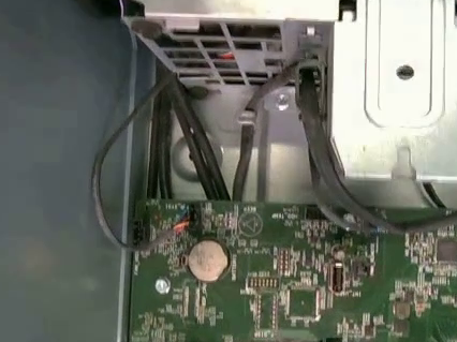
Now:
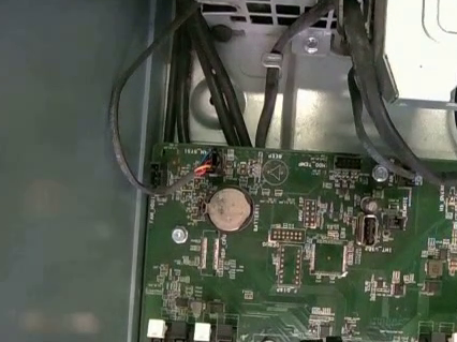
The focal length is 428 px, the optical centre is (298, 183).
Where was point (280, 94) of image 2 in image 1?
[255, 148]
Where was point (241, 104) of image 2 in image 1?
[219, 158]
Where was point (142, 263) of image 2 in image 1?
[128, 313]
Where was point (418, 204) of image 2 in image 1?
[385, 250]
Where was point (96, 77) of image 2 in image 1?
[78, 154]
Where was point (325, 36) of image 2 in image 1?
[295, 94]
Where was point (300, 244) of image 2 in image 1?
[276, 291]
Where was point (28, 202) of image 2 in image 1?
[15, 282]
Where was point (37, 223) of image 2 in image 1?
[24, 299]
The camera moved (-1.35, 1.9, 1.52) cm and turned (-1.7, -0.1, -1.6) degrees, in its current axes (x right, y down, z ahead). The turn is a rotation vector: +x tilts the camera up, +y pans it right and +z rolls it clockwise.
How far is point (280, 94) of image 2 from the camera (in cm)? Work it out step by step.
In image 1: (255, 148)
Lens distortion: small
With the camera's turn undone = (255, 148) rotated by (1.7, 0.1, 1.6) degrees = (257, 134)
Shift in y = 134 − 94 = 40 px
Pixels from centre = 134 − 183 = -49 px
Depth = (focal length × move down − pixels from centre × move ahead) ÷ shift = (428 × 1.9 − (-49) × 1.52) ÷ 40 = (813.2 − (-74.48)) ÷ 40 = 887.68 ÷ 40 = 22.2 cm
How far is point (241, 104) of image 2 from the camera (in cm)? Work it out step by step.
In image 1: (219, 158)
Lens distortion: small
With the camera's turn undone = (219, 158) rotated by (1.7, 0.1, 1.6) degrees = (221, 143)
Shift in y = 143 − 104 = 39 px
Pixels from centre = 143 − 183 = -40 px
Depth = (focal length × move down − pixels from centre × move ahead) ÷ shift = (428 × 1.9 − (-40) × 1.52) ÷ 39 = (813.2 − (-60.8)) ÷ 39 = 874 ÷ 39 = 22.4 cm
